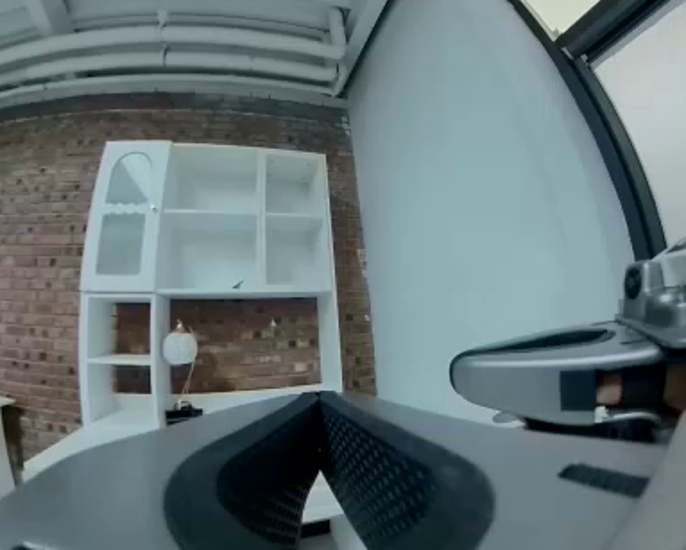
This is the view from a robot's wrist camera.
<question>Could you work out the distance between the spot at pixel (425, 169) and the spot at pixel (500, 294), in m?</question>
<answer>Around 0.593 m, point to point.</answer>
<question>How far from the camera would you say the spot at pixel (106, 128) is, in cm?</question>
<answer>Roughly 109.3 cm.</answer>
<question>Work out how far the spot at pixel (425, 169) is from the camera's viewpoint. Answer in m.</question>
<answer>Estimated at 1.070 m.</answer>
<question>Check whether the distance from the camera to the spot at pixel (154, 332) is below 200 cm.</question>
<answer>yes</answer>
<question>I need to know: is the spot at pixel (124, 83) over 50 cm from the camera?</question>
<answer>yes</answer>
